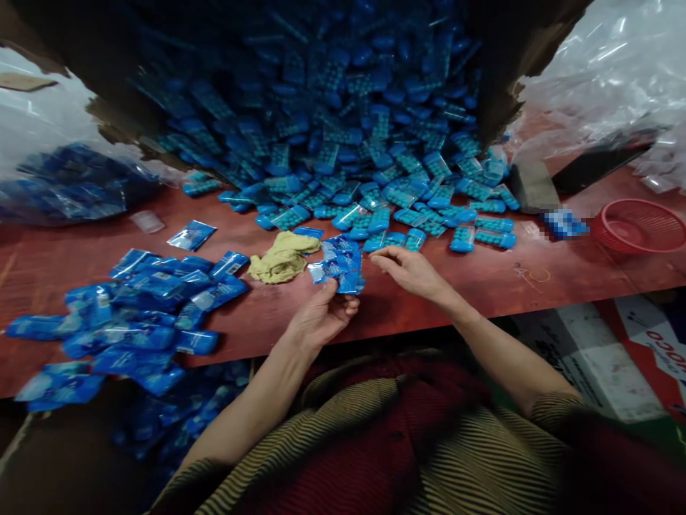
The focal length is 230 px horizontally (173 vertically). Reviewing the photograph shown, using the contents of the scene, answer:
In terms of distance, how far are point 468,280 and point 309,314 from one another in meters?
0.26

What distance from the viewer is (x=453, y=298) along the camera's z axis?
0.25 metres

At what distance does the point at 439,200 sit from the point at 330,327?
1.123 feet

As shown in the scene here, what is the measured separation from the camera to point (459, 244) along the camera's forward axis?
376 millimetres

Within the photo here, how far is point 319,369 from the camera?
1.314 ft

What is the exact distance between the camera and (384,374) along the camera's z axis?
1.022ft

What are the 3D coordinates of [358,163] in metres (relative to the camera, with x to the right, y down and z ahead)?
(0.035, -0.243, 0.445)

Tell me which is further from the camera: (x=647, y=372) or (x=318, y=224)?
(x=647, y=372)

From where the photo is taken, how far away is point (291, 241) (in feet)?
1.37

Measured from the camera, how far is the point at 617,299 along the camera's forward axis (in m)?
0.56

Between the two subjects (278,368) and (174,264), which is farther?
(174,264)

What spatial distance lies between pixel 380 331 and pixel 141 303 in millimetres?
353

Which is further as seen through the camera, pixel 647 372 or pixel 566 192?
pixel 647 372

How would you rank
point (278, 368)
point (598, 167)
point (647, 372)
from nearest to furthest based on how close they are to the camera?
1. point (278, 368)
2. point (598, 167)
3. point (647, 372)

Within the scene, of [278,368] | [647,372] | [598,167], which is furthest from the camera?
[647,372]

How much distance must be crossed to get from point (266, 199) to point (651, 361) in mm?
1195

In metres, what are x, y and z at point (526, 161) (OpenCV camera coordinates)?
(0.365, -0.251, 0.398)

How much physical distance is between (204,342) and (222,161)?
39.7 cm

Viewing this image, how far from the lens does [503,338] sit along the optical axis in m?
0.23

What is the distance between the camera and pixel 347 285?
28.9cm

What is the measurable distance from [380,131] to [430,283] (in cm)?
38.1

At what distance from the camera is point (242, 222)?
1.549ft

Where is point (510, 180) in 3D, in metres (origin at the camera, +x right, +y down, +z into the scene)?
(0.356, -0.216, 0.429)
